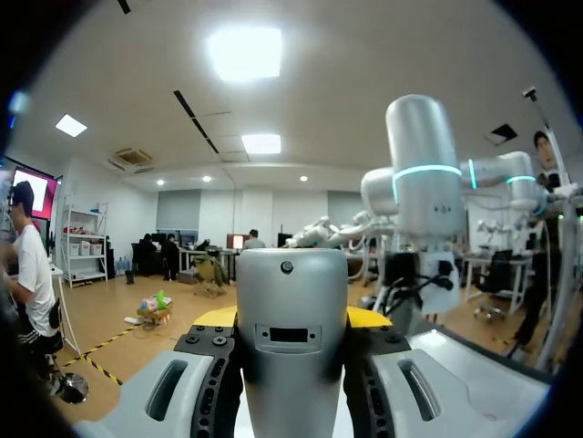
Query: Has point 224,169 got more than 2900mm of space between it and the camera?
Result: yes
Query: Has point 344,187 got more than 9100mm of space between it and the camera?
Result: no
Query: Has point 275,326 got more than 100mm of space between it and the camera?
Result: no
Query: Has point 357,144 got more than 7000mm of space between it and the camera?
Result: no
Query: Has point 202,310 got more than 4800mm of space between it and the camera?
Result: no
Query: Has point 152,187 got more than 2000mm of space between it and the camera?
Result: yes
